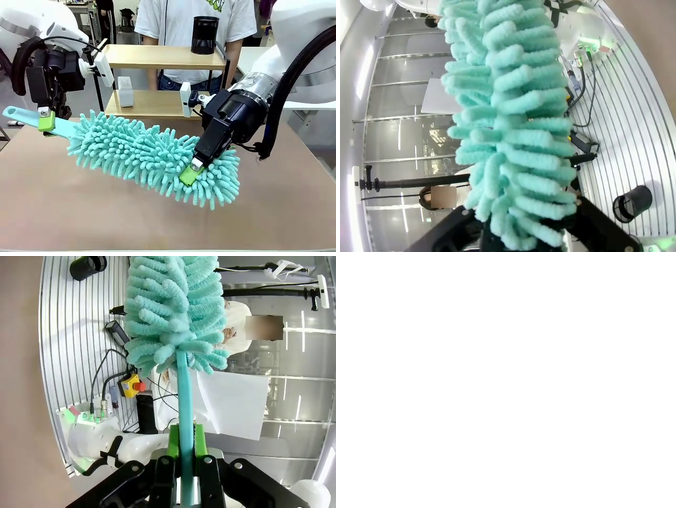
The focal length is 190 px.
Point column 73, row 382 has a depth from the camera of 55.9 cm.
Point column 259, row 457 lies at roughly 249.8 cm from the camera.
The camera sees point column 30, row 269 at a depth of 25.9 cm.
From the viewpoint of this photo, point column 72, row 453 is 53.8 cm away.
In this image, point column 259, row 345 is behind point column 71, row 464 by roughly 172.1 cm.
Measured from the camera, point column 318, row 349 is 189.0 cm away.
